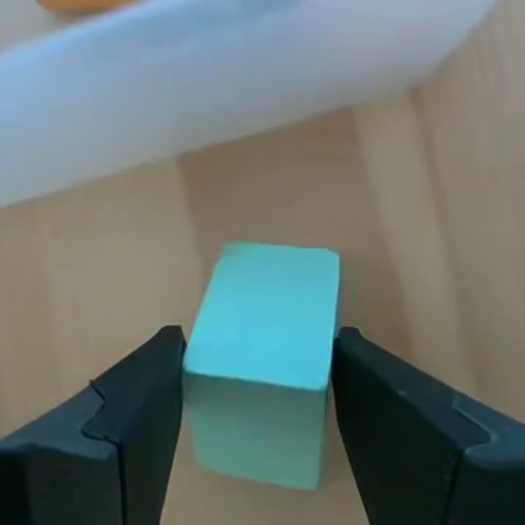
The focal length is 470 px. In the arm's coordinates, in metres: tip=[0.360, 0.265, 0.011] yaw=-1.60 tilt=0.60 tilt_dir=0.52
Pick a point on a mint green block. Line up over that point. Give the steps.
Mint green block: pixel (263, 350)
Spot straight below the gripper: (259, 350)
Gap right in the image ≈ 0.005 m
Gap up in the image ≈ 0.000 m
Image right, in the arm's axes = (cos(yaw), sin(yaw)) = (cos(-1.60), sin(-1.60)) = (-0.029, -1.000)
Image up, in the arm's axes = (-sin(yaw), cos(yaw)) = (1.000, -0.029)
Move = gap right * image right + gap up * image up = 0.005 * (-0.029, -1.000) + 0.000 * (1.000, -0.029) = (0.000, -0.005) m
Goal = tip + move = (0.360, 0.265) + (0.000, -0.005) = (0.360, 0.260) m
Length of the move = sqrt(0.000^2 + (-0.005)^2) = 0.005 m
Lined up already (within 0.02 m)? 0.005 < 0.02, so yes
